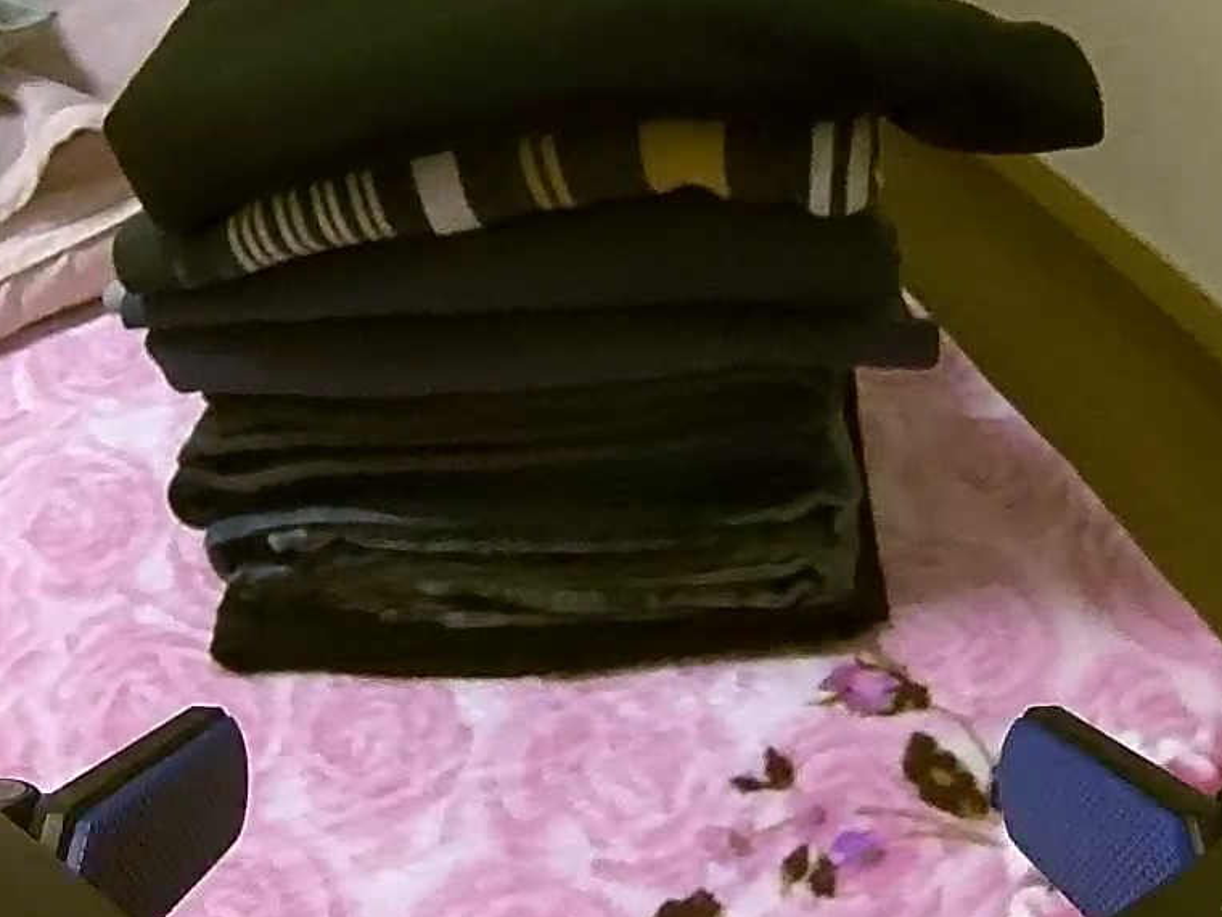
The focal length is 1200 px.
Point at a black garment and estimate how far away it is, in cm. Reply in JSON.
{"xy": [637, 254], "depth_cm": 47.2}
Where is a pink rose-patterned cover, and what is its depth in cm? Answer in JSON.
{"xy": [745, 850], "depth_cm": 51.9}
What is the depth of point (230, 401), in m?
0.536
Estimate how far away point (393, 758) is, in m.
0.570
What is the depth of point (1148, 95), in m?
1.568
